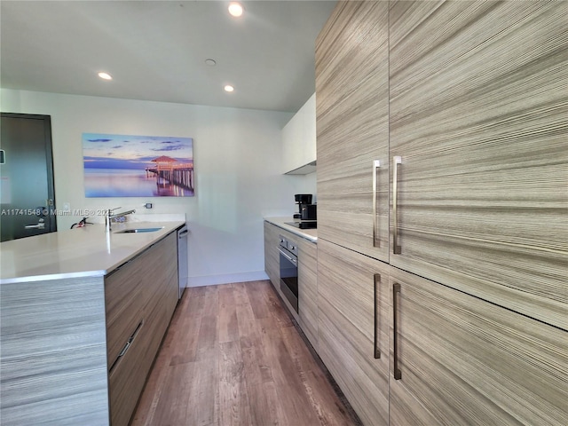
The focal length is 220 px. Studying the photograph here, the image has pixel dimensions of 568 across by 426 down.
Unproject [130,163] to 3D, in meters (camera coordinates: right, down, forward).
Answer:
(-2.05, -0.66, 2.96)

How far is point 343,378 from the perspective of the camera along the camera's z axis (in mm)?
1219

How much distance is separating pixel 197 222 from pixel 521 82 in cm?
329

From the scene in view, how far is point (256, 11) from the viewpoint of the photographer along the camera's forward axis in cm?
160

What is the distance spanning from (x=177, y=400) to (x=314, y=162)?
213 cm

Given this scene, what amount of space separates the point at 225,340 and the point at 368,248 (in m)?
1.57

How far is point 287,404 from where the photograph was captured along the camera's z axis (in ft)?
4.25

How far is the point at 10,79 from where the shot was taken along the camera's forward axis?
245 cm

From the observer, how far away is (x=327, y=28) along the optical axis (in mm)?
1335

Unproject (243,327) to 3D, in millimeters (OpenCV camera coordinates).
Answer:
(-380, 1082, 2092)

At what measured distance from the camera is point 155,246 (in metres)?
1.65

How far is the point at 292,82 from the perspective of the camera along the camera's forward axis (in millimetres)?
2545

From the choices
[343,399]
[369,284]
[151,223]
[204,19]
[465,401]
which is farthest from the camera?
[151,223]

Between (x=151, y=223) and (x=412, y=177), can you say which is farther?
(x=151, y=223)

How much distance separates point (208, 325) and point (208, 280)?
1.15 metres

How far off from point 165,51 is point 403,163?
2.32 m

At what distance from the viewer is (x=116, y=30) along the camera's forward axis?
1.79 meters

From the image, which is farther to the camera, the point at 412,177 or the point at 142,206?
the point at 142,206

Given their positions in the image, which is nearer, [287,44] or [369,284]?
[369,284]

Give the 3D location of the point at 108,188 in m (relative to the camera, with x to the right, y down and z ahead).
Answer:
(-2.31, -0.32, 2.93)

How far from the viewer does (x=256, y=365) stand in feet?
5.28

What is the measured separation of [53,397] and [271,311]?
1796mm

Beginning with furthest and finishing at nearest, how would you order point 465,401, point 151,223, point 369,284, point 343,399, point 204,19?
point 151,223, point 204,19, point 343,399, point 369,284, point 465,401
